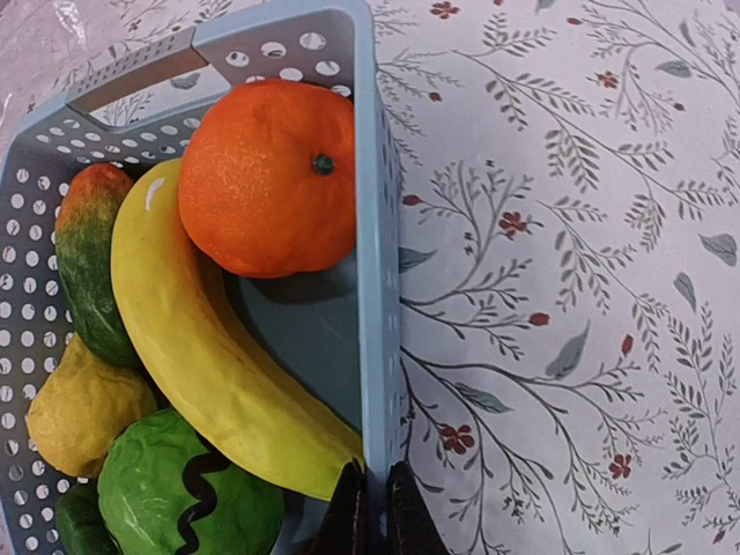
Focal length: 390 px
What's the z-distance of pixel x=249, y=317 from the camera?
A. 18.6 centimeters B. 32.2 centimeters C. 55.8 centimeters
A.
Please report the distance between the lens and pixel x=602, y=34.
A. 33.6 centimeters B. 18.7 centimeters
B.
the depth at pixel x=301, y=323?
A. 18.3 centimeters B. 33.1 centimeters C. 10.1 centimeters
A.
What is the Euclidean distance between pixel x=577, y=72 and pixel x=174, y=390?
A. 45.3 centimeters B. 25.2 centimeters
B.
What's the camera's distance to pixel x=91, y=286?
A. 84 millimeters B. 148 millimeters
B.
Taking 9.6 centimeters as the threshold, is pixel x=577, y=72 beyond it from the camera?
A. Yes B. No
A.
